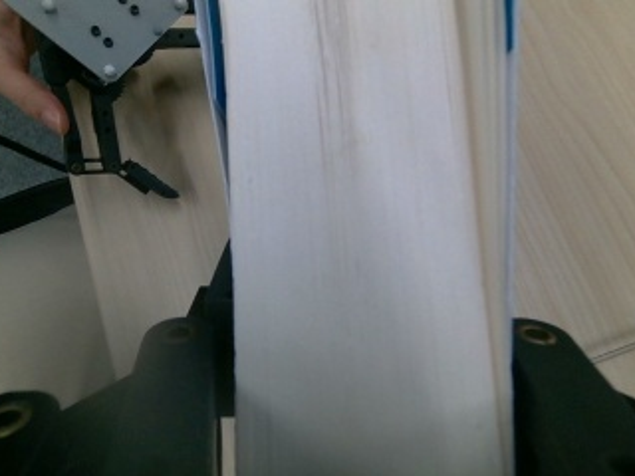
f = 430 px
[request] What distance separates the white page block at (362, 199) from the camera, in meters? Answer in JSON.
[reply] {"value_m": 0.068}
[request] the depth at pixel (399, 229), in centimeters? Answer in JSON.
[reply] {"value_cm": 6.7}
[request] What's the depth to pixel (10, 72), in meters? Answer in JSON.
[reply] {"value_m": 0.244}
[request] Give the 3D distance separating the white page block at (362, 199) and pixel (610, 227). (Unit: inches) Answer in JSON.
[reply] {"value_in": 11.6}
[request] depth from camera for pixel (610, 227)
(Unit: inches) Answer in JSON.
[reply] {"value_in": 11.6}
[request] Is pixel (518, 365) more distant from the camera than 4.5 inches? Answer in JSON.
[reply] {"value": false}
